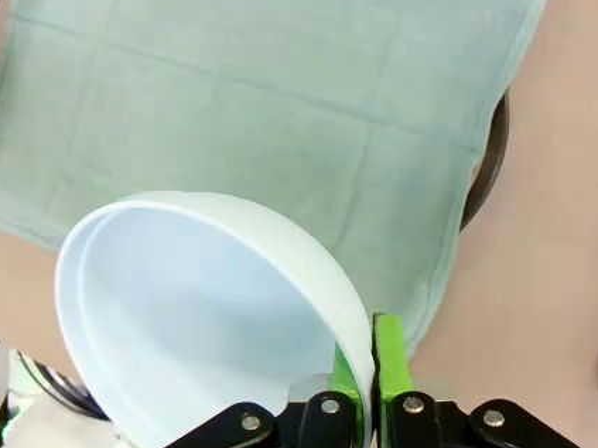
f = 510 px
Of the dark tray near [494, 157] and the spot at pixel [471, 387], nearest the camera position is the dark tray near [494, 157].
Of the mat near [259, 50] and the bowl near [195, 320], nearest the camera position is the bowl.
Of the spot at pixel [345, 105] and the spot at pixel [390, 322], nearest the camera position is the spot at pixel [390, 322].
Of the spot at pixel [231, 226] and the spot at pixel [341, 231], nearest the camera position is the spot at pixel [231, 226].
